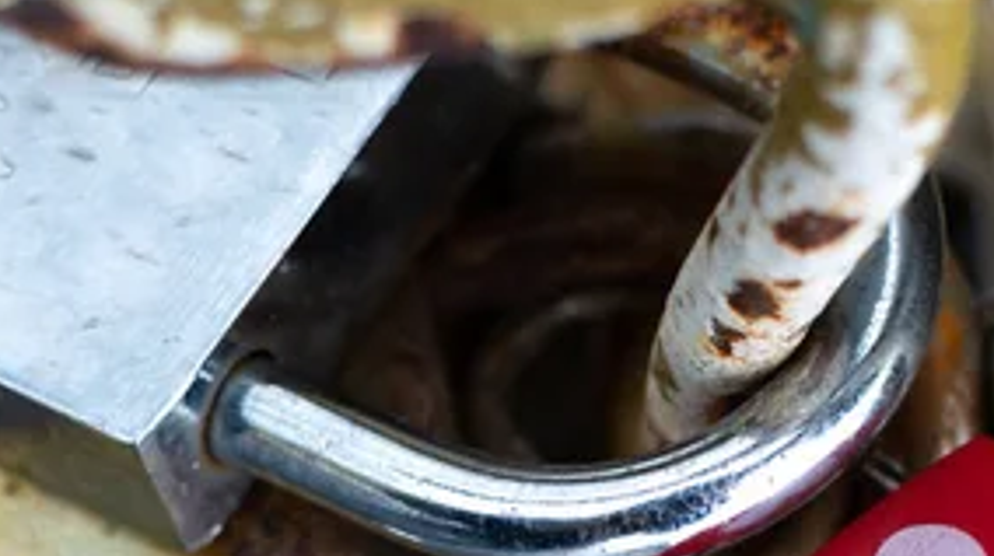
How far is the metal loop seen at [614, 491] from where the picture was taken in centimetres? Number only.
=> 18
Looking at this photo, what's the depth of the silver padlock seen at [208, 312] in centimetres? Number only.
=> 19
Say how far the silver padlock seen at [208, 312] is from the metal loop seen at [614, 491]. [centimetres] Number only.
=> 3
